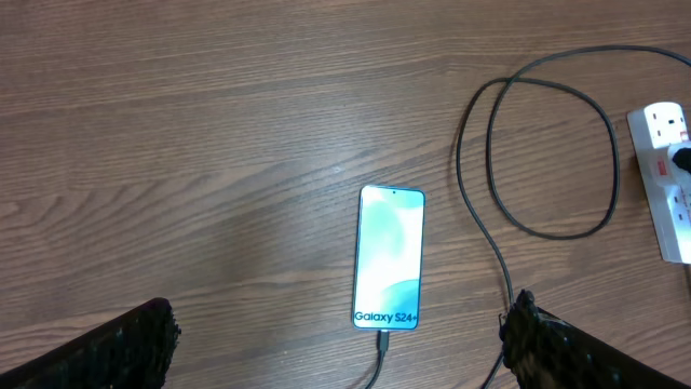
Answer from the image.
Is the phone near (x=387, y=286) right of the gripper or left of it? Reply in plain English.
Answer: To bring the tool in line with the phone near (x=387, y=286), nudge it right.
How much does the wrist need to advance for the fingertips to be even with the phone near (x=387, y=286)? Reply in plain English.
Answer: Moving straight along its axis, the tool tip reaches the level of the phone near (x=387, y=286) after 0.236 m.
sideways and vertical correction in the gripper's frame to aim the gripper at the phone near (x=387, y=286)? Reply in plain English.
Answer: To line the gripper up with the phone near (x=387, y=286) in its own frame, it should move 0.045 m right and 0.192 m down.
